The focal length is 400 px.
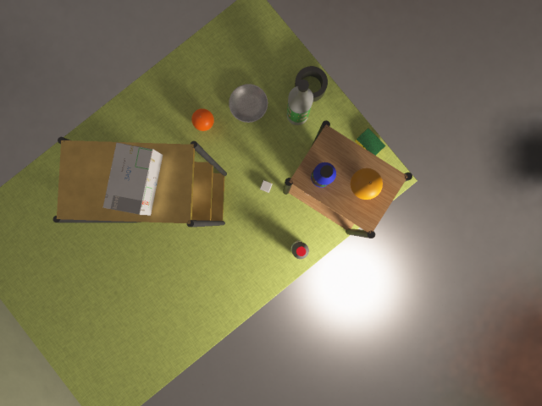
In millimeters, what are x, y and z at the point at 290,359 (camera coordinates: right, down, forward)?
(97, 793, 2009)

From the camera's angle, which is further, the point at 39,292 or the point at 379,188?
the point at 39,292

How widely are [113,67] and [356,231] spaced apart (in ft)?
5.342

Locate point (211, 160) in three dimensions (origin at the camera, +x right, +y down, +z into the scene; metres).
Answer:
(-0.158, -0.113, 1.048)

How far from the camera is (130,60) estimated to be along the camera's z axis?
2.096 meters

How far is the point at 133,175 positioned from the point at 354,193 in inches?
21.00

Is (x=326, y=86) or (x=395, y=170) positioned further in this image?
(x=326, y=86)

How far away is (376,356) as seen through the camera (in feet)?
6.576

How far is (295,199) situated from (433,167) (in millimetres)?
1026

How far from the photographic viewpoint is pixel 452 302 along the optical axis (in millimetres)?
2013

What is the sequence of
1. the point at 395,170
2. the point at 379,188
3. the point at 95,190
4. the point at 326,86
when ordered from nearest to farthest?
the point at 95,190 → the point at 379,188 → the point at 395,170 → the point at 326,86

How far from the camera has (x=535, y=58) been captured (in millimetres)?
2069

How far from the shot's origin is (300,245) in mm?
1250

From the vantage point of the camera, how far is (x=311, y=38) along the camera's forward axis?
209.0cm

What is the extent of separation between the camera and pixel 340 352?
200.8cm

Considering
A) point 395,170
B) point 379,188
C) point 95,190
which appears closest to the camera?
point 95,190

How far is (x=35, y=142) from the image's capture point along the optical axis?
6.826 feet

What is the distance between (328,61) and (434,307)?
1387 mm

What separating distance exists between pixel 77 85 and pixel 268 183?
138.0 centimetres

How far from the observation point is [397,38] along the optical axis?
2.084m

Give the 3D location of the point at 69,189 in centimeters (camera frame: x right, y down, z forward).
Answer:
(-43.5, -3.0, 85.5)

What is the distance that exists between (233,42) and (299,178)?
65.0 cm
